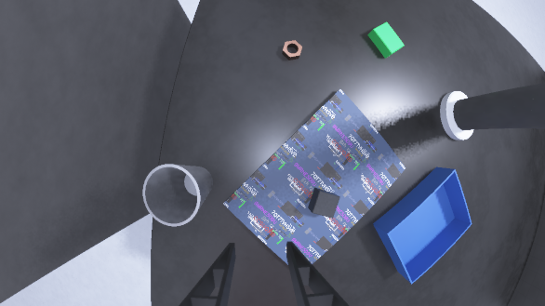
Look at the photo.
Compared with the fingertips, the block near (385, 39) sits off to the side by 0.20 meters to the right.
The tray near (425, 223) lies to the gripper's right.
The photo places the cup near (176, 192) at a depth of 0.29 meters.
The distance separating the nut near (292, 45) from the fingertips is 0.29 meters.
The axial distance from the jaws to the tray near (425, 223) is 0.20 meters.
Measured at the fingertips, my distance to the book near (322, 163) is 0.21 meters.
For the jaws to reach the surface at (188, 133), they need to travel 0.10 meters to the left, 0.07 meters up and 0.21 meters forward.
